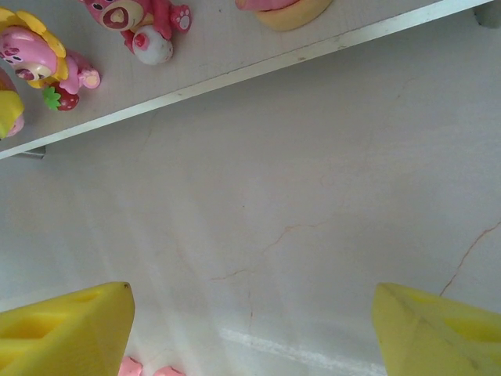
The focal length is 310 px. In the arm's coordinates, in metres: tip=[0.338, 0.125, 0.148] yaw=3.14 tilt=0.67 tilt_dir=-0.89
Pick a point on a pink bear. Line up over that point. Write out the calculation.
Pink bear: at (25, 50)
Going straight down, the gripper lands at: (339, 242)
Error right in the image ≈ -0.171 m
Error up in the image ≈ 0.124 m
Image right, in the arm's axes = (cos(yaw), sin(yaw)) = (cos(3.14), sin(3.14)) = (-1.000, 0.002)
Image up, in the arm's axes = (-sin(yaw), cos(yaw)) = (-0.002, -1.000)
Move = error right × image right + error up × image up = -0.171 × (-1.000, 0.002) + 0.124 × (-0.002, -1.000) = (0.171, -0.124) m
Goal = tip + move = (0.338, 0.125) + (0.171, -0.124) = (0.509, 0.001) m
Distance to move = √(0.171² + (-0.124)²) = 0.211 m
Lined up already (within 0.02 m)? 0.211 ≥ 0.02, so no
